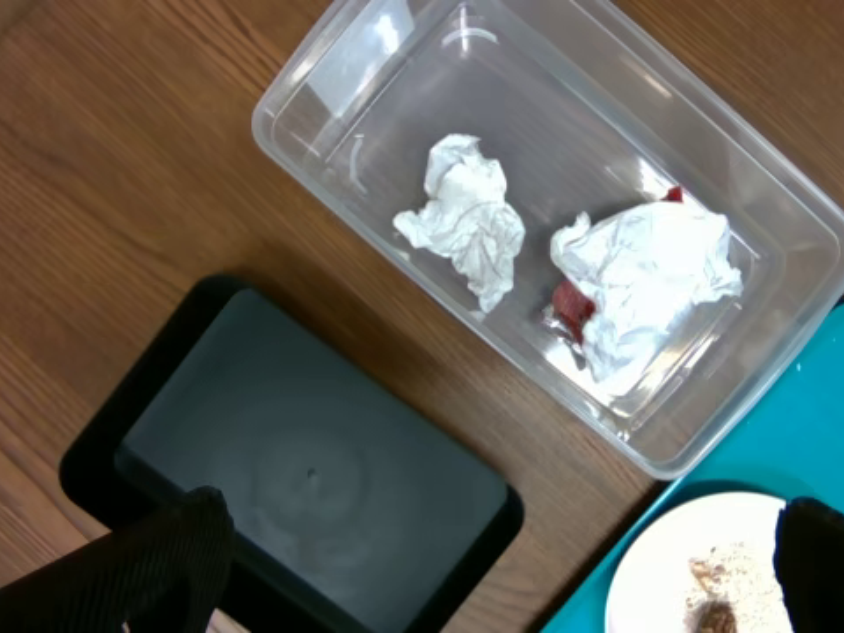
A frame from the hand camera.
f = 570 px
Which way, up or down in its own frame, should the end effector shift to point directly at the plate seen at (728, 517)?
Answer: Down
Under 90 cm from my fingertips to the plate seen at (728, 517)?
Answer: Yes
